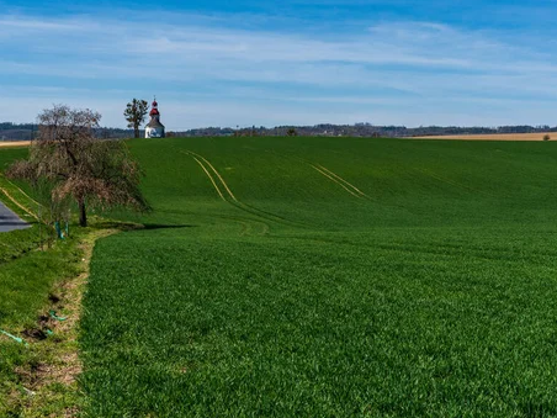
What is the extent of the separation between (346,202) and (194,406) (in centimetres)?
6405

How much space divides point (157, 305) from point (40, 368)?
16.3ft

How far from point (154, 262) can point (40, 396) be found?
51.4ft

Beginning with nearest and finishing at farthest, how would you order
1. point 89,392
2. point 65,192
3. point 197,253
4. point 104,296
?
1. point 89,392
2. point 104,296
3. point 197,253
4. point 65,192

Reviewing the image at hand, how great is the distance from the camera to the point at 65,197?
142 feet

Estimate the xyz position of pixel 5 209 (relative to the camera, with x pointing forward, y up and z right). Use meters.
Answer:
(62.77, -0.02, -31.90)

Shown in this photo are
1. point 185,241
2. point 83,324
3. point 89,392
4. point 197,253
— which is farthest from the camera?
point 185,241

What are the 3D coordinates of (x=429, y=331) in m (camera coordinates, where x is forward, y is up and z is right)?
(12.79, -2.92, 3.61)

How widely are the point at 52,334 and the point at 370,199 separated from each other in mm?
64344

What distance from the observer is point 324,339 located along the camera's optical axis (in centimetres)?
1220

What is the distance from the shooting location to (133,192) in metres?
49.8

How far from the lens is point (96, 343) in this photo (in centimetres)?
1235

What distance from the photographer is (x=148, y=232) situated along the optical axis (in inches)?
1811

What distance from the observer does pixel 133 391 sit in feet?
30.5

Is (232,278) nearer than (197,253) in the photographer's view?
Yes

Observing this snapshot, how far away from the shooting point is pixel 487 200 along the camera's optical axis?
2828 inches

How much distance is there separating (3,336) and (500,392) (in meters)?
11.0

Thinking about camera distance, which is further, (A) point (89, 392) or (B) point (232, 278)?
(B) point (232, 278)

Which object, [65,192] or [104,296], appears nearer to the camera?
[104,296]

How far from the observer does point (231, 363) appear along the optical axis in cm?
1069

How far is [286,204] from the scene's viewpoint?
7027 cm

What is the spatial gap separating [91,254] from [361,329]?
20.8 meters

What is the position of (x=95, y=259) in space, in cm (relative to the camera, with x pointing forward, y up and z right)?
(2681, -253, -915)
